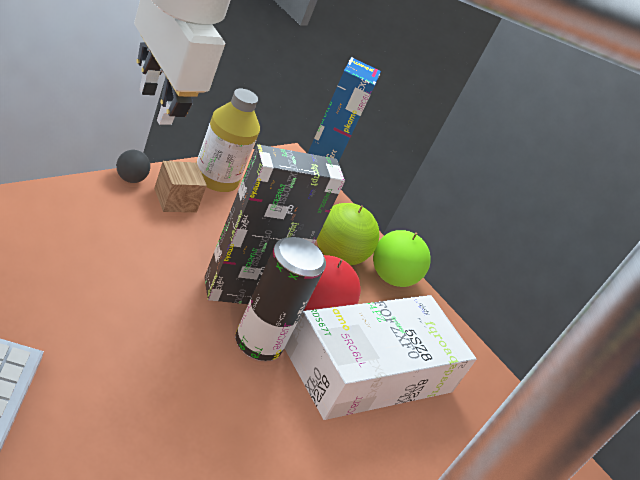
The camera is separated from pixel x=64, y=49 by 50.1 in.
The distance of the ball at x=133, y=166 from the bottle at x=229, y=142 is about 4.6 in.
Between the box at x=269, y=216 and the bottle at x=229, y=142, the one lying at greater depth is the bottle.
